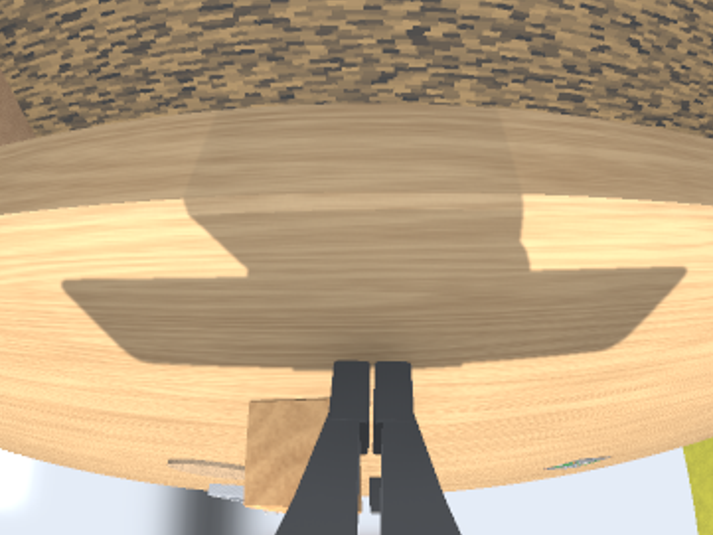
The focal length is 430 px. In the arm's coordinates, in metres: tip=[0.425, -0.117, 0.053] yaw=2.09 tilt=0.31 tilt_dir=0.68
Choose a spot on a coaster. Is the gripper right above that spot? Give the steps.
Coaster: pixel (208, 462)
Going straight down, the gripper lands at: (371, 360)
Offset right in the image: about -0.123 m
Offset up in the image: about -0.206 m
Image right, in the arm's axes = (cos(yaw), sin(yaw)) = (cos(2.09), sin(2.09)) = (-0.496, 0.868)
Image up, in the arm's axes = (-sin(yaw), cos(yaw)) = (-0.868, -0.496)
Move = offset right * image right + offset up * image up = -0.123 * (-0.496, 0.868) + (-0.206) * (-0.868, -0.496) = (0.240, -0.005) m
New position = tip + move = (0.425, -0.117) + (0.240, -0.005) = (0.665, -0.122) m
Length of the move = sqrt(0.240^2 + (-0.005)^2) = 0.240 m
Lined up (within 0.02 m)? 0.240 >= 0.02, so no
